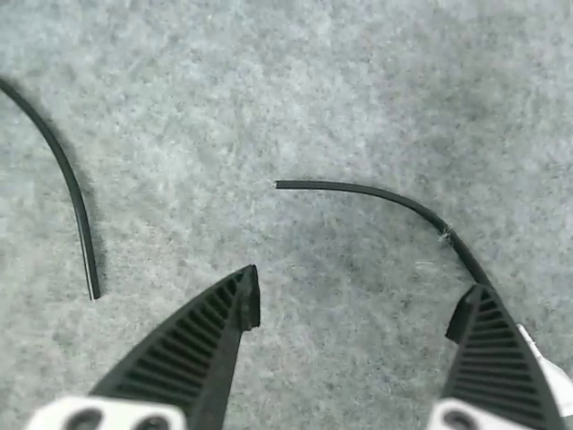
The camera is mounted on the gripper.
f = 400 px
Operator: Looking at this photo, would you say pixel (37, 118) is nearer to the camera than pixel (495, 143)?
a. No b. Yes
Robot: b.
Operator: What's the distance from my viewpoint to pixel (378, 322)?
a. 8.8 centimeters b. 17.1 centimeters
Robot: b.
Operator: distance camera pixel (93, 249)
a. 78.7 centimeters b. 15.7 centimeters c. 46.0 centimeters d. 26.9 centimeters
Robot: b.
Operator: Could you estimate how far pixel (275, 409) is from the camera?
a. 16.4 centimeters b. 7.5 centimeters
Robot: a.
Operator: What is the distance between the camera and pixel (527, 20)?
a. 11.6 centimeters b. 18.5 centimeters
Robot: b.
Operator: What's the range from the camera to pixel (299, 373)?
a. 6.9 centimeters b. 16.6 centimeters c. 10.7 centimeters d. 4.5 centimeters
Robot: b.
